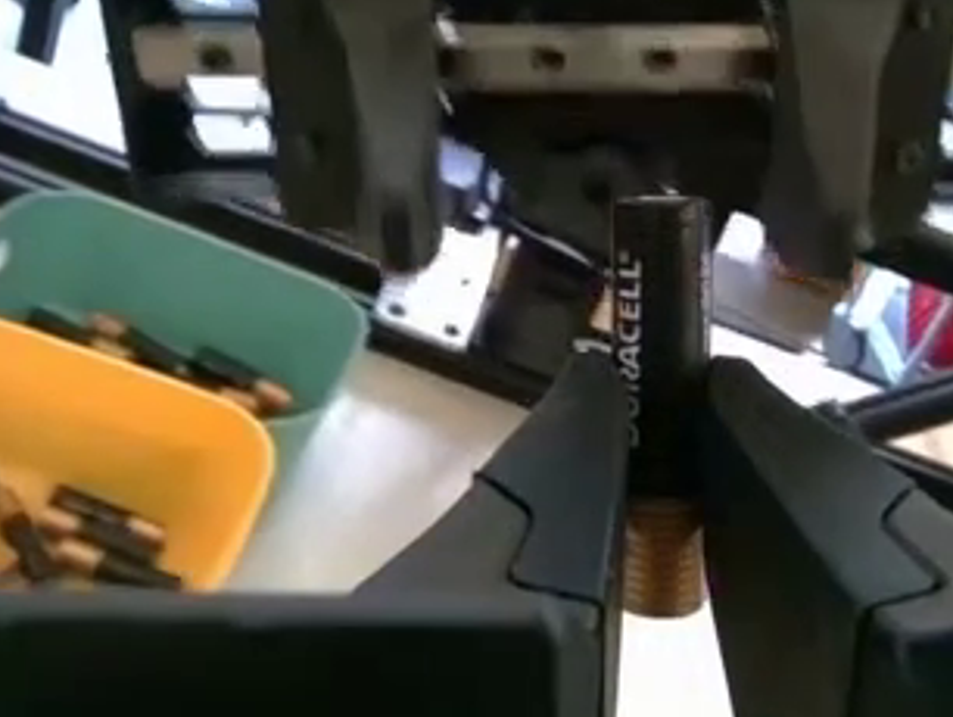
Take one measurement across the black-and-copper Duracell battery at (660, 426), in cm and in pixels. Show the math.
Real size ≈ 4.0 cm
Edges: (660, 197), (660, 615)
Apparent size = 615 - 197 = 418 px
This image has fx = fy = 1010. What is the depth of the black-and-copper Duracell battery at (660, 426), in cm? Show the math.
Depth = focal length × real size / apparent size = 1010 × 4.0 / 418 = 9.7 cm
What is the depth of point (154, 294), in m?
0.452
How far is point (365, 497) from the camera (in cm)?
43.2
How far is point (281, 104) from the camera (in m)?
0.172
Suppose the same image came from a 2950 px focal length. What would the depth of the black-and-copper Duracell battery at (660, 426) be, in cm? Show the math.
Depth = focal length × real size / apparent size = 2950 × 4.0 / 418 = 28.2 cm
